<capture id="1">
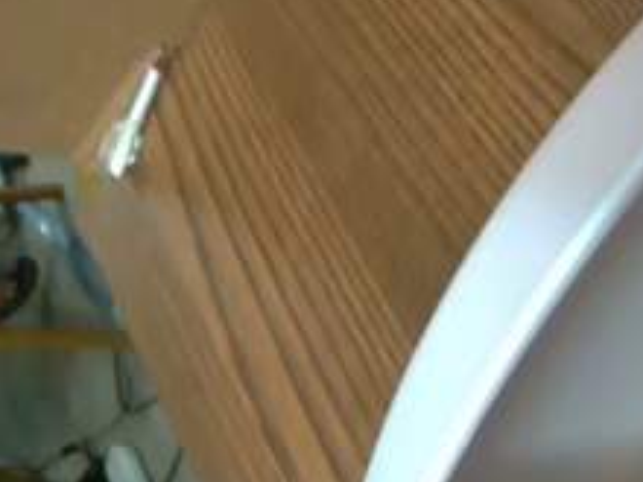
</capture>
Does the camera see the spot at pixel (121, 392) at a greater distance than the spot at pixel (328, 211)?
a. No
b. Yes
b
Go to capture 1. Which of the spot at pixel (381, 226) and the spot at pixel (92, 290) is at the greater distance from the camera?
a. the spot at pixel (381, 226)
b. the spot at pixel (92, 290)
b
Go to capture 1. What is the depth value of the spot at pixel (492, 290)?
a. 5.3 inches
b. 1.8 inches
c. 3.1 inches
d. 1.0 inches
c
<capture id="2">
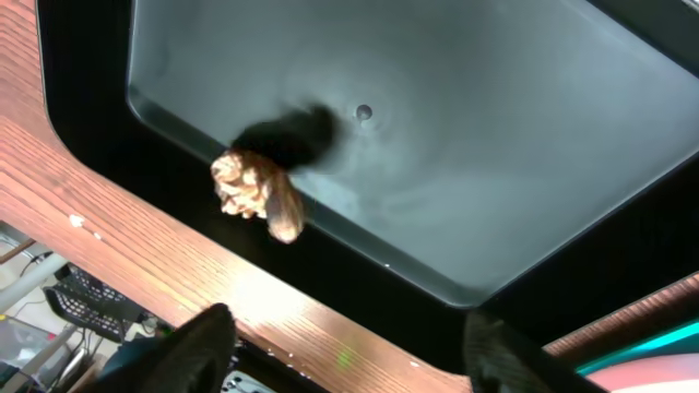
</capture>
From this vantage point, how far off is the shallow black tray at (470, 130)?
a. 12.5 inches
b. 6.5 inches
b
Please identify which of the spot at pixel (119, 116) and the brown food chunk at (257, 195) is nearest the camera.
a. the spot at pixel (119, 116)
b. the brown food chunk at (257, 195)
b
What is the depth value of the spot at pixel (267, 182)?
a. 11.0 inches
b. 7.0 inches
b
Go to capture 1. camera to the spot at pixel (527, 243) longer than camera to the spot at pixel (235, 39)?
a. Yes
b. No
b
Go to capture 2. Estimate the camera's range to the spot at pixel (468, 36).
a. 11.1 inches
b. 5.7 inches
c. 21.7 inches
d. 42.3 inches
b
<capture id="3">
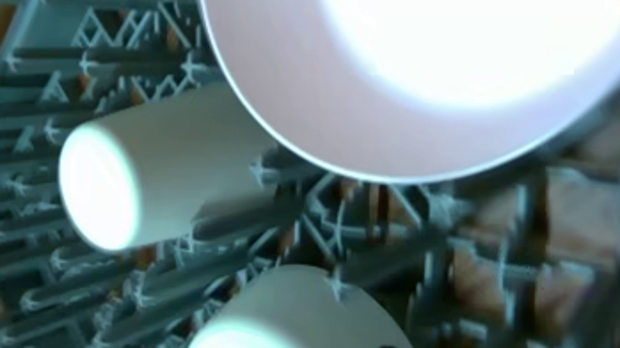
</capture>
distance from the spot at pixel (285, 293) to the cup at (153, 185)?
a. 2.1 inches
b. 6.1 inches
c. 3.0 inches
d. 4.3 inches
c
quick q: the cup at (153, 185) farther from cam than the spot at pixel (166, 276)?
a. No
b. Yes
a
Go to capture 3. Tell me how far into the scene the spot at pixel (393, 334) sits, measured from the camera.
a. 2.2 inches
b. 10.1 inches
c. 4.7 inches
b
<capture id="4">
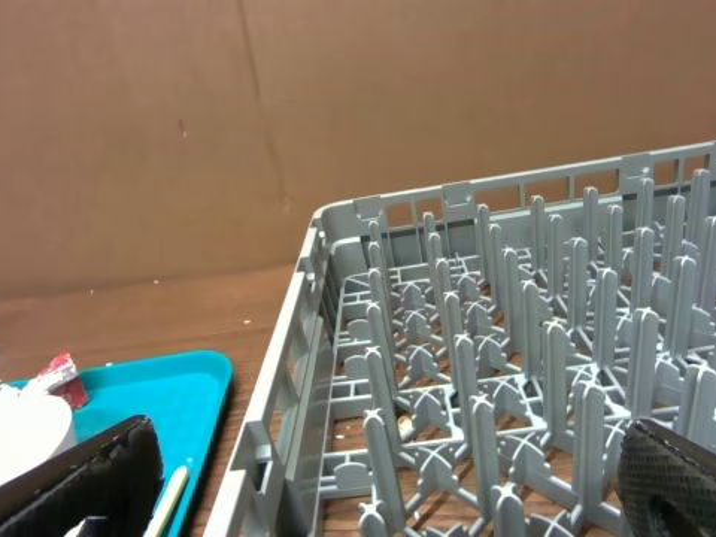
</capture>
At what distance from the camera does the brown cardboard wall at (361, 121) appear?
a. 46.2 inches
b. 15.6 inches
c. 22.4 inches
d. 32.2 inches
c
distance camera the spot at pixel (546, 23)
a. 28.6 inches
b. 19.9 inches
b
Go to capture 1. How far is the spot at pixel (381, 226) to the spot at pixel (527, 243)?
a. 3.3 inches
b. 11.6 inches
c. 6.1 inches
b
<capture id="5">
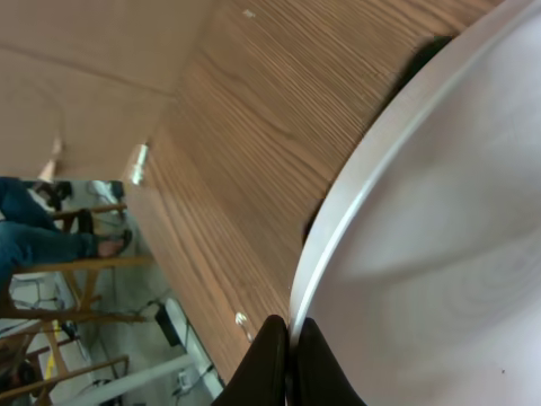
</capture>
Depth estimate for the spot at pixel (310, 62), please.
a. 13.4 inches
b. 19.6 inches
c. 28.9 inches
a
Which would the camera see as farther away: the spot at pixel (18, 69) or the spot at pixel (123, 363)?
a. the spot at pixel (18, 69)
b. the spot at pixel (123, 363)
b
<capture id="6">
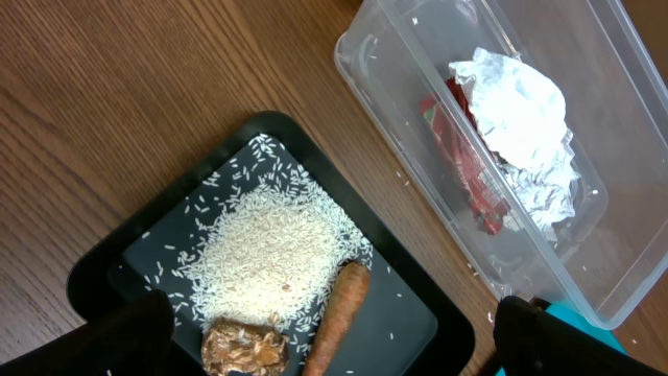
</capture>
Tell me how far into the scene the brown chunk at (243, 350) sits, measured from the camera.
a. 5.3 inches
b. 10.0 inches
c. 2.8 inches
b
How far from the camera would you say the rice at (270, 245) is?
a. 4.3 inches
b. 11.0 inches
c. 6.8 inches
b
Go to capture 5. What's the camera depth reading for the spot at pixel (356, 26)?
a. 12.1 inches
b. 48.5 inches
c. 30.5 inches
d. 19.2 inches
a
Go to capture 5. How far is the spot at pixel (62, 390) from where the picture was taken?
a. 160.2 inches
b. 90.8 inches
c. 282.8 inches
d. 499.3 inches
b
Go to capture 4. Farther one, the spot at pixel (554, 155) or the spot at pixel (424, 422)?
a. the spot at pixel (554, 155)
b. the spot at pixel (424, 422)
a
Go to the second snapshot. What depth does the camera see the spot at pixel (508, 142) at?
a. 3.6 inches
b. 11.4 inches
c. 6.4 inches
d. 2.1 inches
c
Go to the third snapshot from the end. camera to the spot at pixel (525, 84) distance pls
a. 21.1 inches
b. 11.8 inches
a
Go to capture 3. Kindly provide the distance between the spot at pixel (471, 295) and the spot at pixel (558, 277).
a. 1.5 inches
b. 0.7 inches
a
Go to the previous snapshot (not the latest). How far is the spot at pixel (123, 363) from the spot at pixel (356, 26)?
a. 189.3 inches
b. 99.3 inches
b
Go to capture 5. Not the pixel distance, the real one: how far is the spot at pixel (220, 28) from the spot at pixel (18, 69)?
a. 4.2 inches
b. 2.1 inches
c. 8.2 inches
c
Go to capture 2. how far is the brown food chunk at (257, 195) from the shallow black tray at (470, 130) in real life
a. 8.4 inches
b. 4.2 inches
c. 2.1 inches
b
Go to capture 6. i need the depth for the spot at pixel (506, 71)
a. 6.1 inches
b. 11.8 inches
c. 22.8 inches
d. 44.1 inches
b
